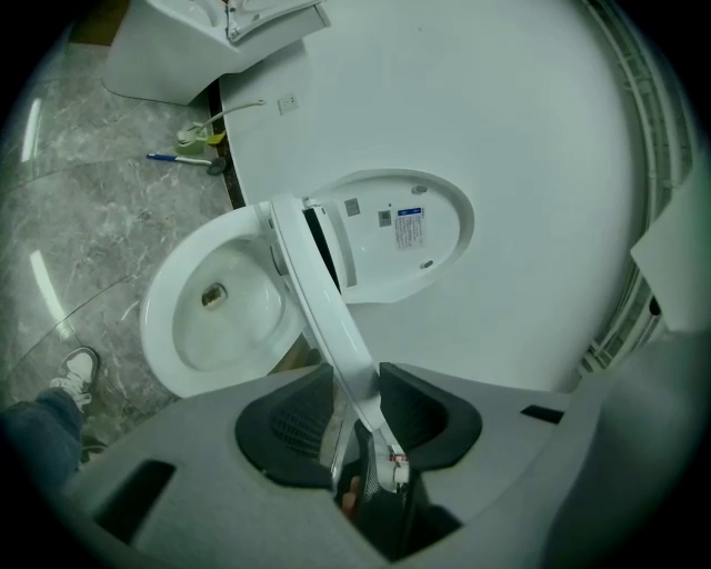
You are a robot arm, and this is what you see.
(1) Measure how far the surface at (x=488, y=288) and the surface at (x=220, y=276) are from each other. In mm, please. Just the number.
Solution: 1038
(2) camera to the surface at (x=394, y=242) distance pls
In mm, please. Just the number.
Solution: 550
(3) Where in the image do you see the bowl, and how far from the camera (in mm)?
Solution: (x=211, y=306), 438 mm
